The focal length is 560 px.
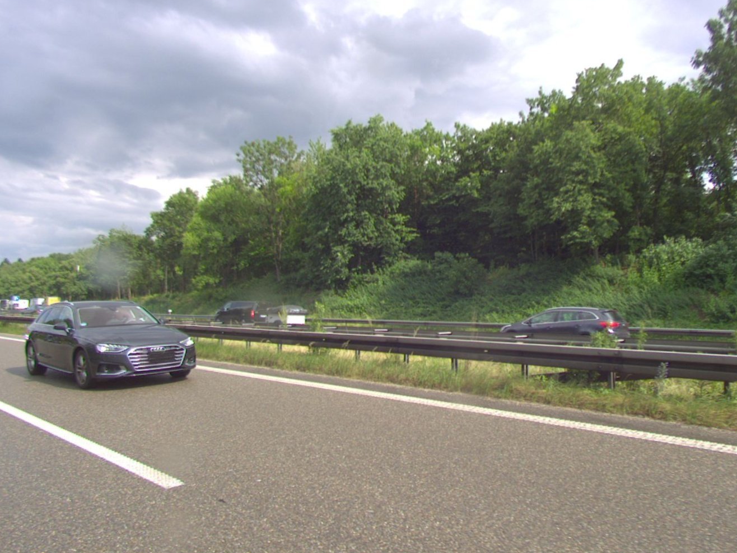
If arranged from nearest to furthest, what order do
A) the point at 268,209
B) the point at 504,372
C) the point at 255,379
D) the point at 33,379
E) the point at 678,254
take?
the point at 504,372
the point at 255,379
the point at 33,379
the point at 678,254
the point at 268,209

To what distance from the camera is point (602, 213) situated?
33.4m

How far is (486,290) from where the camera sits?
39.3 m

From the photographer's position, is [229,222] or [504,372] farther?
[229,222]

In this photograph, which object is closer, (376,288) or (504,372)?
(504,372)

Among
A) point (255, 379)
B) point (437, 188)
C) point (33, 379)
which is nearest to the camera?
point (255, 379)

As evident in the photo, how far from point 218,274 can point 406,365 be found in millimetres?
58236

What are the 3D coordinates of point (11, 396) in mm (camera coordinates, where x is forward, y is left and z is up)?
(9140, 5533, -1828)

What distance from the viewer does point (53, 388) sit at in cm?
990

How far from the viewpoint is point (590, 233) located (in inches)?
1310

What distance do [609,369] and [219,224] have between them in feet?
233

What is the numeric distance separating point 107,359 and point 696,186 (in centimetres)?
4938

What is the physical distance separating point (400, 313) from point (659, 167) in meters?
28.2

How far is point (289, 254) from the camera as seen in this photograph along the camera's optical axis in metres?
61.9

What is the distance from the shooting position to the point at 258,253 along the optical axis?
6442 centimetres

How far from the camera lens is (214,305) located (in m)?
64.6

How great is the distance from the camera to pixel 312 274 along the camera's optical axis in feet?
171

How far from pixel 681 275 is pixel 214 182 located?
193ft

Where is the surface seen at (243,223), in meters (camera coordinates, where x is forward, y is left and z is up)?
(65.32, 14.09, 5.91)

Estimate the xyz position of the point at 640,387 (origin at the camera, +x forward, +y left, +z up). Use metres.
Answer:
(7.29, -3.69, -1.46)

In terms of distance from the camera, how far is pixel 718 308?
27408 mm

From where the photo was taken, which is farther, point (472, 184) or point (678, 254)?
point (472, 184)

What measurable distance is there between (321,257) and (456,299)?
1569 centimetres
